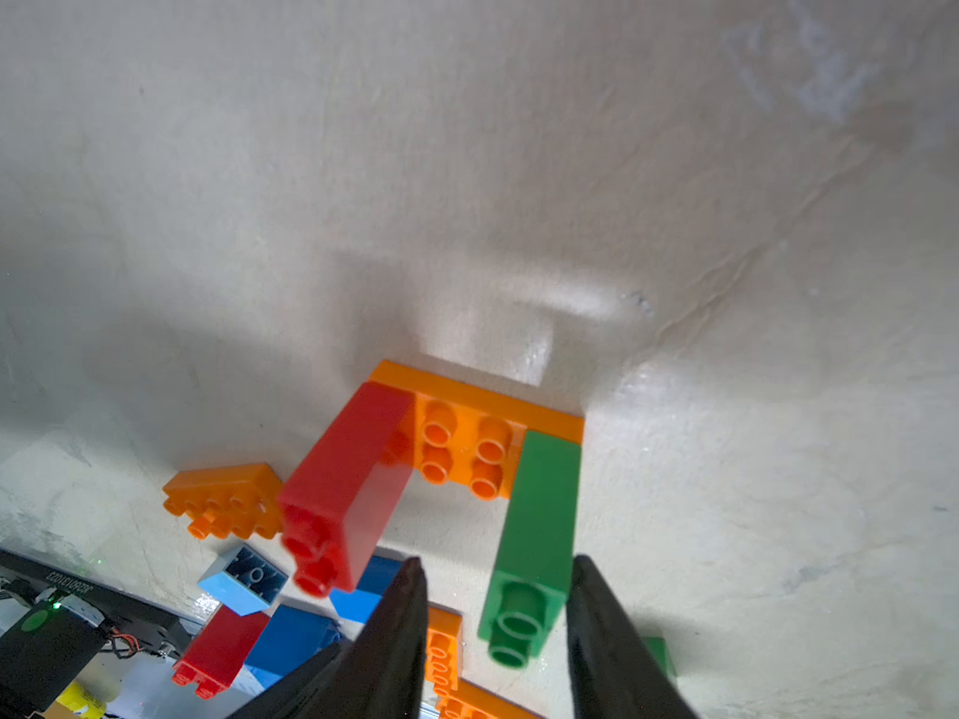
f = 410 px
Which statement about distance from the camera is true: the narrow green brick at x=529, y=588 is nearer or the orange lego brick at x=225, y=498 is nearer?
The narrow green brick is nearer

Scanning the photo from its left edge to its right, does the centre come after or before the orange lego brick at x=225, y=498?
After

Pushing the narrow green brick at x=529, y=588 in a straight line until it touches the orange lego brick at x=225, y=498: which way does the narrow green brick at x=529, y=588 travel in the camera's view, left or right?
Left

If a background remover erased everything farther away than the nearer of the orange lego brick at x=225, y=498 and the narrow green brick at x=529, y=588, would the orange lego brick at x=225, y=498 survive?
No

